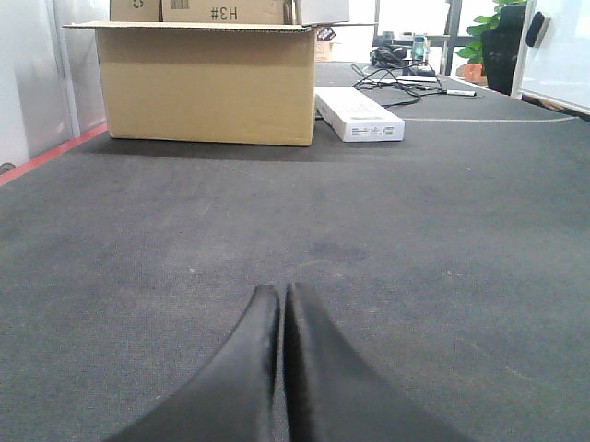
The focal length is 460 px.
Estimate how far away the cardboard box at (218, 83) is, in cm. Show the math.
Real size ≈ 44.9 cm
Opposite edges: (101, 81), (313, 85)
Apparent size = sqrt((313 - 101)^2 + (85 - 81)^2) = 212 px
Distance = focal length * real size / apparent size = 460 * 44.9 / 212 = 97.4 cm
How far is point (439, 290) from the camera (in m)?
0.461
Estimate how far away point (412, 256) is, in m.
0.527
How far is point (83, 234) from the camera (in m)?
0.579
